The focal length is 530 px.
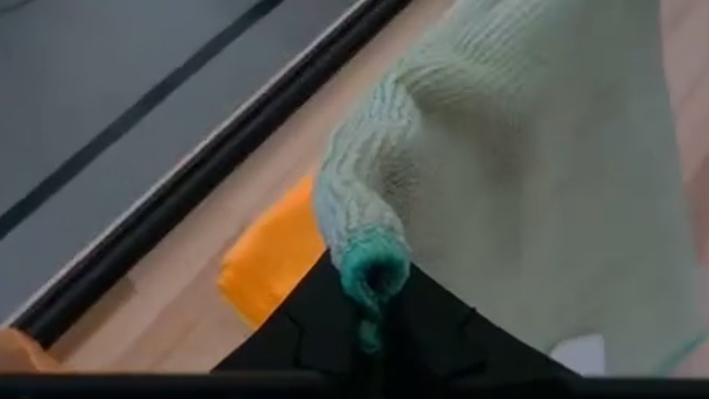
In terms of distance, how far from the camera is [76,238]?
4.389 feet

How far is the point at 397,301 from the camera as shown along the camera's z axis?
0.08 metres

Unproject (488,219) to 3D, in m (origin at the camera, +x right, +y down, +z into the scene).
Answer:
(0.037, 0.005, 0.151)

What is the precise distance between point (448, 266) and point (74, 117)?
5.591ft

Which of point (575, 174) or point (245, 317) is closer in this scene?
point (575, 174)

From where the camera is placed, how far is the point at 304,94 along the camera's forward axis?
394mm

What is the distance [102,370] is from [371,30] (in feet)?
1.02

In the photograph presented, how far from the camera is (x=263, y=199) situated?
0.36 m

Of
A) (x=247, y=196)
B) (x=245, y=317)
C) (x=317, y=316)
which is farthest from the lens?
(x=247, y=196)

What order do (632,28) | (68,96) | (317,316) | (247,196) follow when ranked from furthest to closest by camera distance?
(68,96) → (247,196) → (632,28) → (317,316)

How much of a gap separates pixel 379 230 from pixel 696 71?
37.9 centimetres

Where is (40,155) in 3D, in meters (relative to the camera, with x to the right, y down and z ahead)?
(-0.932, -0.131, 1.505)

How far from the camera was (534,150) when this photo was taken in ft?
0.50

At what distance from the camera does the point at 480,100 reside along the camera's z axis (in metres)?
0.13

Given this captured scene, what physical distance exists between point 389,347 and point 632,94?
0.13 metres

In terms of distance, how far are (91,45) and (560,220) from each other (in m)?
1.93

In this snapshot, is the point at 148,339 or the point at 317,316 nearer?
the point at 317,316

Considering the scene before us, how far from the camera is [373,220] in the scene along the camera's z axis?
94 mm

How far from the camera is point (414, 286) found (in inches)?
3.35

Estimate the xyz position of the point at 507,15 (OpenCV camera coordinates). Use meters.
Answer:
(0.038, -0.046, 0.134)

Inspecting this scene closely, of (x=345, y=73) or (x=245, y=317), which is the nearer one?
(x=245, y=317)

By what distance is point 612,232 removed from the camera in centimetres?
19.2

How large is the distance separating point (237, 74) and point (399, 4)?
123.3 cm
